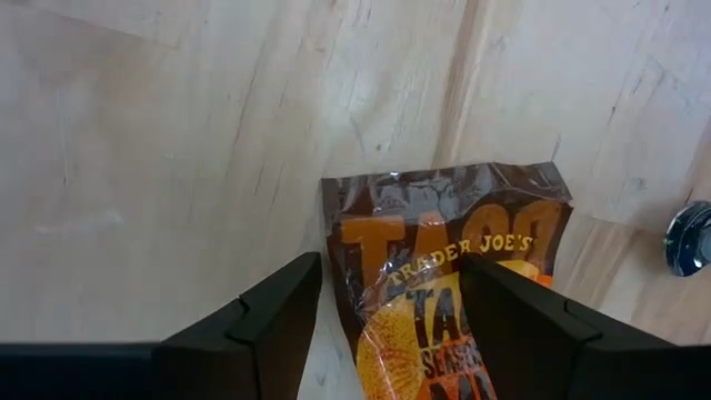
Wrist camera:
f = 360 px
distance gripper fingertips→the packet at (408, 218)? 18mm.
